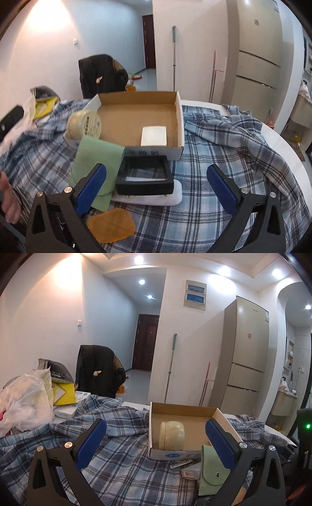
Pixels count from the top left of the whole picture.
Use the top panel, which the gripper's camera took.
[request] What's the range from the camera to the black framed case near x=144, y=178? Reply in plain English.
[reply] The depth is 0.175 metres.
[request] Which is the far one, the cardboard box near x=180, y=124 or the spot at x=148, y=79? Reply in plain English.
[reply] The more distant is the spot at x=148, y=79.
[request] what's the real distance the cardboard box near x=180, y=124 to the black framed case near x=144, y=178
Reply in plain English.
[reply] ~0.115 metres
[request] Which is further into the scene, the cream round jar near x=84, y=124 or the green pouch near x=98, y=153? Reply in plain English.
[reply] The cream round jar, I'd say.
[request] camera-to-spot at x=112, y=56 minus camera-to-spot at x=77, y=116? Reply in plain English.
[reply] Looks like 2.037 metres.
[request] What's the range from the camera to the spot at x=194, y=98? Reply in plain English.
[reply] It's 1.583 metres away.
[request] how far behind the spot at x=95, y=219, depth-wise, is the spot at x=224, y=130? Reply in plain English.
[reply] Estimated 0.098 metres.
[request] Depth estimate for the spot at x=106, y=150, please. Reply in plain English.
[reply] Maybe 0.148 metres.
